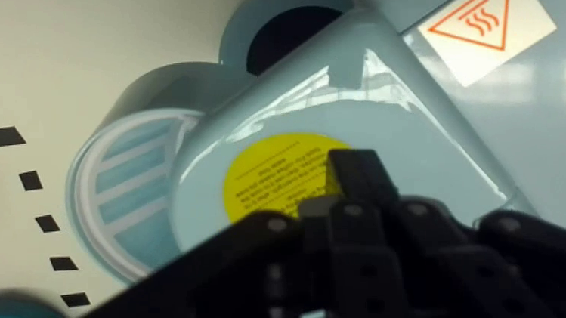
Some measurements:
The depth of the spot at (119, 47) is 41 cm.
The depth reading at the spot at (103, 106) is 44 cm.
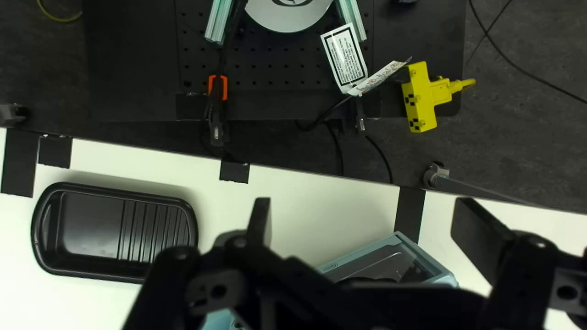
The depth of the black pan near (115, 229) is 56 cm.
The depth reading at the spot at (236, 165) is 57 cm.
